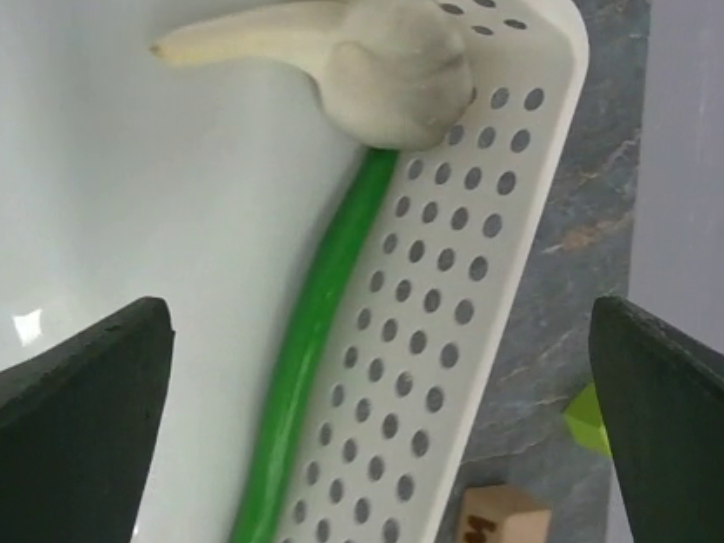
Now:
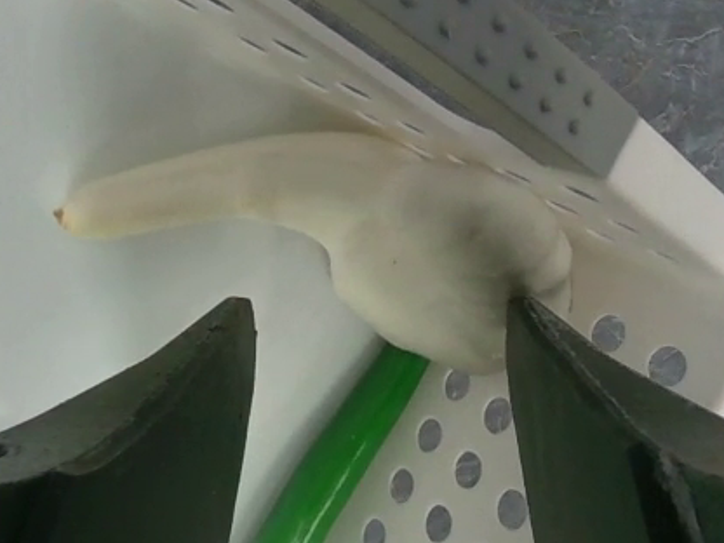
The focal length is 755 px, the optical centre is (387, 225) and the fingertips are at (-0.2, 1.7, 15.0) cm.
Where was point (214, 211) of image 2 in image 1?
[244, 50]
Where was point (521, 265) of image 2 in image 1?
[433, 43]
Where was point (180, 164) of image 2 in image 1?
[221, 18]
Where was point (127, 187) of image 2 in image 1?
[193, 34]
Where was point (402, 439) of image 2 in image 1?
[385, 216]
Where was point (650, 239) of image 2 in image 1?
[500, 6]
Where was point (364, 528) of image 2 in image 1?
[365, 288]
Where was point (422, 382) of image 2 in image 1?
[393, 175]
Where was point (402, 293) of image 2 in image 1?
[367, 96]
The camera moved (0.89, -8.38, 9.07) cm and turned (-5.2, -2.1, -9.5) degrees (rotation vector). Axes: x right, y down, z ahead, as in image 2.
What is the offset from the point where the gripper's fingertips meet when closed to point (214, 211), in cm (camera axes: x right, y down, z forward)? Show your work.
Same point in image 1: (244, 50)
Lens distortion: small
With the camera's turn undone = (244, 50) rotated by (5.2, 2.1, 9.5) degrees = (306, -42)
Parallax in y = -42 - 211 = -253 px
Pixels from centre = -42 - 225 = -267 px
Depth = (focal length * move down - pixels from centre * move ahead) / parallax = (755 * (-8.38) - (-267) * 9.07) / (-253) = (-6326.9 - (-2421.69)) / (-253) = -3905.21 / (-253) = 15.4 cm
Right of the camera = (x - centre x) * depth / focal length = (214 - 387) * 15.4 / 755 = -3.5 cm
Down from the camera = (y - centre y) * depth / focal length = (211 - 225) * 15.4 / 755 = -0.3 cm
From the fingertips = (right, down, depth) - fingertips = (-3.5, -0.3, 15.4) - (-0.2, 1.7, 15.0) = (-3.3, -2.0, 0.4) cm
If I closed now, would that point be between the fingertips? no
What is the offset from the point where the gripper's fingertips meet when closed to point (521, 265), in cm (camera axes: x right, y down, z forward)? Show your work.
Same point in image 1: (433, 43)
Lens distortion: small
With the camera's turn undone = (433, 43) rotated by (5.2, 2.1, 9.5) degrees = (498, -19)
Parallax in y = -19 - 265 = -284 px
Pixels from centre = -19 - 225 = -244 px
Depth = (focal length * move down - pixels from centre * move ahead) / parallax = (755 * (-8.38) - (-244) * 9.07) / (-284) = (-6326.9 - (-2213.08)) / (-284) = -4113.82 / (-284) = 14.5 cm
Right of the camera = (x - centre x) * depth / focal length = (521 - 387) * 14.5 / 755 = 2.6 cm
Down from the camera = (y - centre y) * depth / focal length = (265 - 225) * 14.5 / 755 = 0.8 cm
From the fingertips = (right, down, depth) - fingertips = (2.6, 0.8, 14.5) - (-0.2, 1.7, 15.0) = (2.8, -0.9, -0.5) cm
If I closed now, would that point be between the fingertips? maybe
